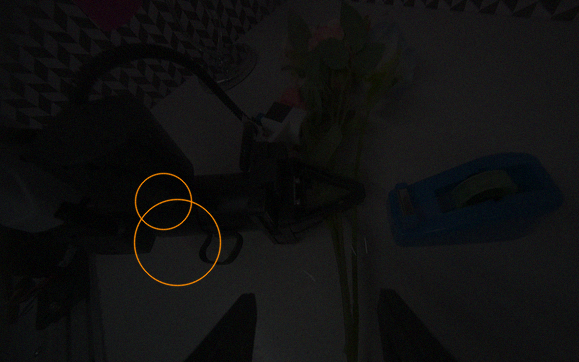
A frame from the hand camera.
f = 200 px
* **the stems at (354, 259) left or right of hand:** right
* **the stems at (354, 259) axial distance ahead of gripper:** 3 inches
